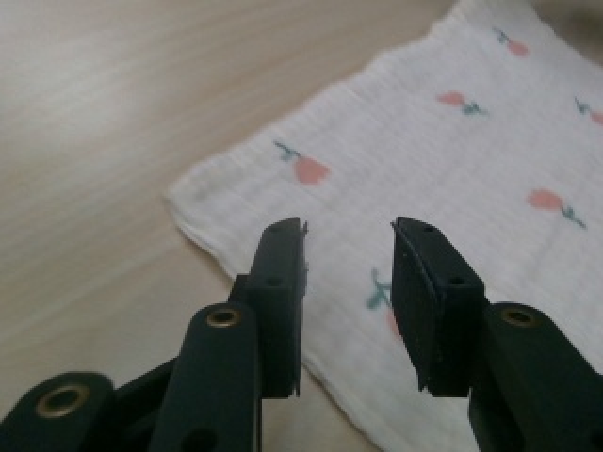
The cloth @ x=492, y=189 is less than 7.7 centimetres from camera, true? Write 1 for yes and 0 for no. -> 0
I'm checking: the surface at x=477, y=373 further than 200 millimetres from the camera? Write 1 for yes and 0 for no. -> 0
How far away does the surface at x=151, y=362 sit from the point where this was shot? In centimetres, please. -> about 12.8 centimetres
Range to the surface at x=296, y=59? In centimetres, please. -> about 23.3 centimetres
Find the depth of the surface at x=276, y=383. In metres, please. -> about 0.075 metres
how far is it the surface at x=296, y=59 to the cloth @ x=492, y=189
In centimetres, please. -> about 12.8 centimetres
